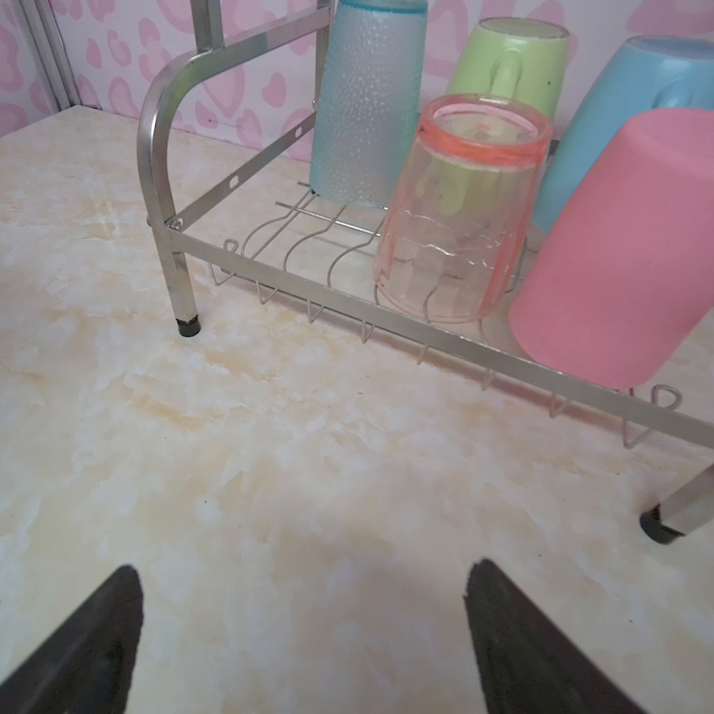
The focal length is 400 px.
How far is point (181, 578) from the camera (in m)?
0.20
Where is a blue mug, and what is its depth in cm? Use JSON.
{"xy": [659, 72], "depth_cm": 22.0}
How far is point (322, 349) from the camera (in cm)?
29.3
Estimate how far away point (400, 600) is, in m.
0.19
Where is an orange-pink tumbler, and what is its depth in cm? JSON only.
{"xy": [671, 209], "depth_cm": 15.0}
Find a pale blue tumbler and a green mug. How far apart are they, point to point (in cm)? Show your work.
Pale blue tumbler: pixel (373, 63), depth ≈ 25.3 cm
Green mug: pixel (513, 60), depth ≈ 24.5 cm
Gap across the image ≈ 8.4 cm
Depth gap = 25.3 - 24.5 = 0.8 cm
Total distance = √(gap across the image² + depth gap²) = √(8.4² + 0.8²) = 8.4 cm
